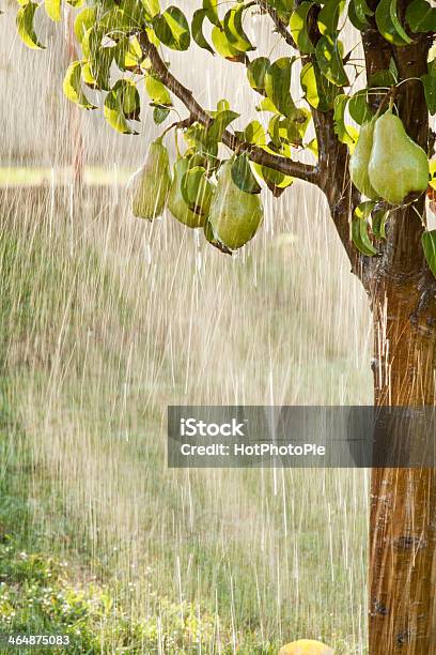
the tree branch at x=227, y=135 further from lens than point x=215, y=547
No.

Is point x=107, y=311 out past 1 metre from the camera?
Yes.

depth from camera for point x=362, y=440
209.3 centimetres.

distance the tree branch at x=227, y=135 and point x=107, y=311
78.2 centimetres.

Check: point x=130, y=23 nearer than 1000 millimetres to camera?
No.

